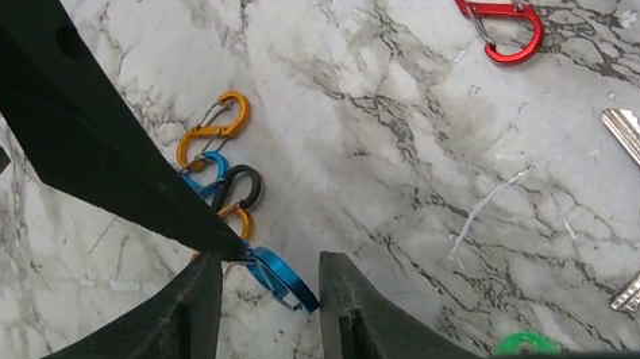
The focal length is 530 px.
camera fixed. does the white scrap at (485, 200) move left or right to get centred horizontally? left
Looking at the picture, is the red clip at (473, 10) to the right or to the left of the fingertips? right
On screen, must the red clip move down or up to reach the white scrap? down
Moving the gripper 10 cm ahead, are its fingertips left short of the white scrap? True or false? false
